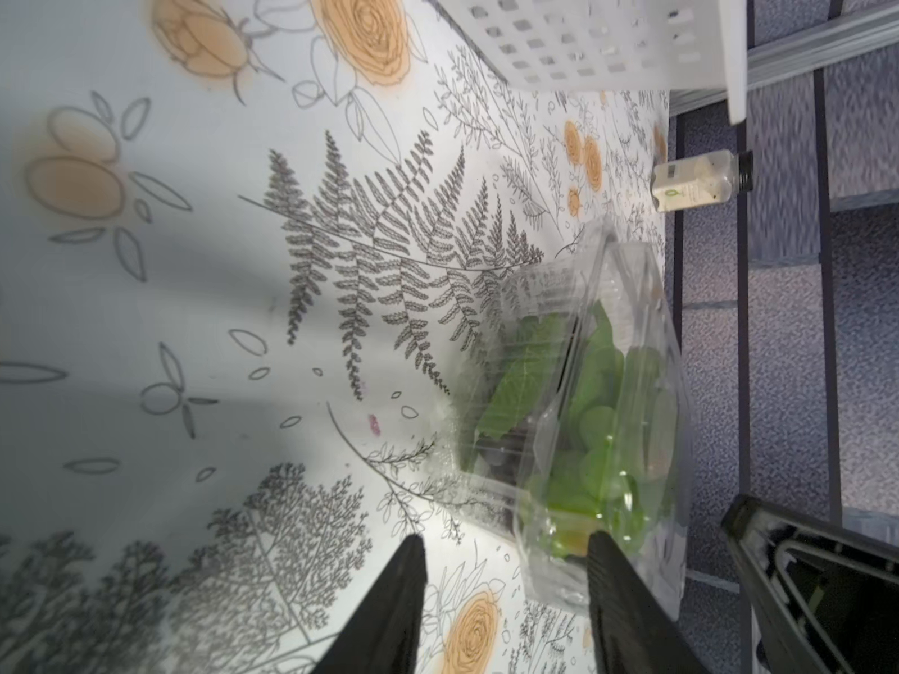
From the hand camera's perspective, the leaf at [127, 246] is offset from the gripper centerline by 68mm up.
Ignoring sideways offset, the leaf at [127, 246] is ahead of the fingertips along the gripper's axis by 16mm.
Relative to my fingers, the white perforated plastic basket at [572, 45] is on my right.
The lateral move that lines the hand up with the leaf at [127, 246] is 78mm to the left.
